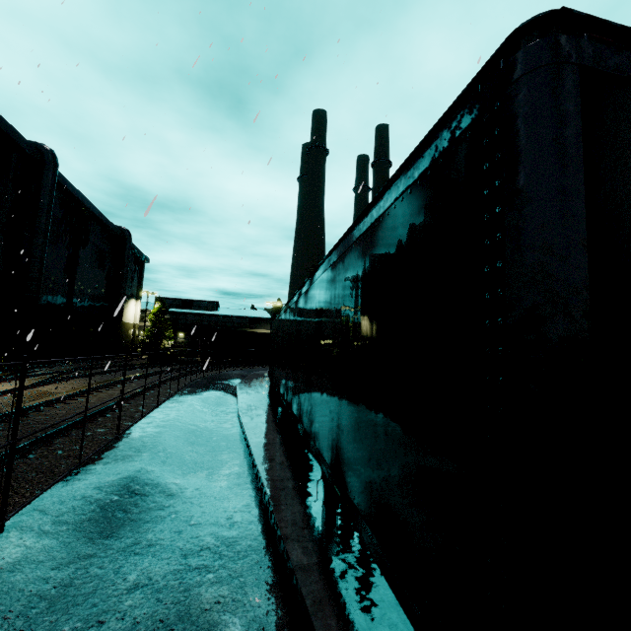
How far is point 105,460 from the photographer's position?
6.59 meters

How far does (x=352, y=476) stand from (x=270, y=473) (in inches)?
143

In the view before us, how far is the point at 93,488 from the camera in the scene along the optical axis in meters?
5.43

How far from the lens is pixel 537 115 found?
122 cm

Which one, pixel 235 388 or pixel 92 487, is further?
pixel 235 388

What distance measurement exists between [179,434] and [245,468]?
285 centimetres

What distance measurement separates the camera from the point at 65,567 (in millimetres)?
3877

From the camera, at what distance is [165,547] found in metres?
4.40

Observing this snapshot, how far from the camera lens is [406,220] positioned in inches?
85.7

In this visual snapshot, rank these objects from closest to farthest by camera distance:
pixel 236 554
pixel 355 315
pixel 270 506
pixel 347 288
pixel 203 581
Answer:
pixel 355 315 → pixel 347 288 → pixel 203 581 → pixel 236 554 → pixel 270 506

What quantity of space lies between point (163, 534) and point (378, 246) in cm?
517

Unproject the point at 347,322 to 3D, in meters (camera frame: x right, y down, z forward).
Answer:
(0.34, 0.08, 3.37)

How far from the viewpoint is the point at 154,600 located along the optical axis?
3.49 meters

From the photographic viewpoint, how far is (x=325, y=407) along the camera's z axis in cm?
403

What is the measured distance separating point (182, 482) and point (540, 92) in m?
7.57

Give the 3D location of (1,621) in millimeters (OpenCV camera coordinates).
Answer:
(-3033, 2956, 3047)

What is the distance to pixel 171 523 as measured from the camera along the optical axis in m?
5.01

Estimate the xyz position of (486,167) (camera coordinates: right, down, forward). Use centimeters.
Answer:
(78, -68, 144)

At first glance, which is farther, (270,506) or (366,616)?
(270,506)

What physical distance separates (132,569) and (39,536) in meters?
1.40

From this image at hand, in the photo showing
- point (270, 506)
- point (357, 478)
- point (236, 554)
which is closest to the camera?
point (357, 478)

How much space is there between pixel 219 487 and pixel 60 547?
264 cm

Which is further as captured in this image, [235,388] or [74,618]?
[235,388]
